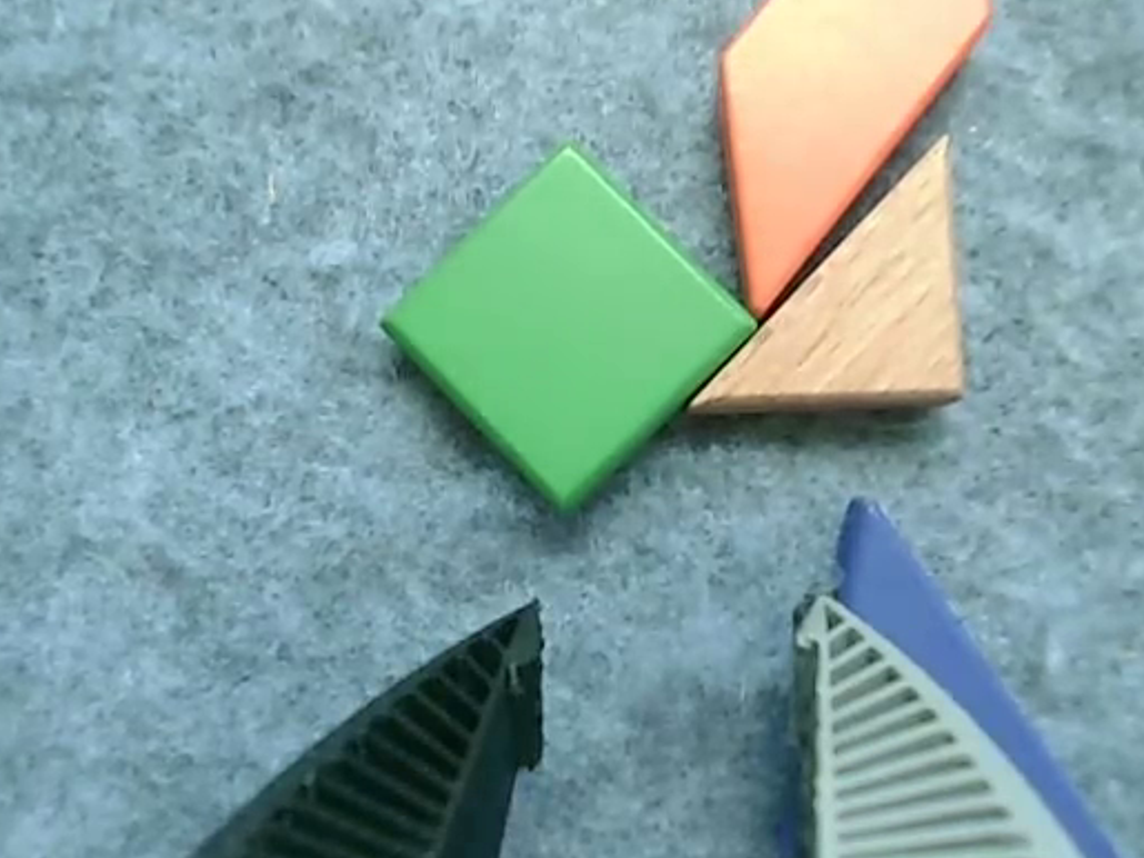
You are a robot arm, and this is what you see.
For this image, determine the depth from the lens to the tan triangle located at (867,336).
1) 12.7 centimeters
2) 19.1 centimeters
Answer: 1
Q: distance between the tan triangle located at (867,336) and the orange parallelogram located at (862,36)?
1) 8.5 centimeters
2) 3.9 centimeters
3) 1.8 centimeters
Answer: 2
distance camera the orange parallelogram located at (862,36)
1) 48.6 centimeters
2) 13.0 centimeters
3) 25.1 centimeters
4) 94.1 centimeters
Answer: 2
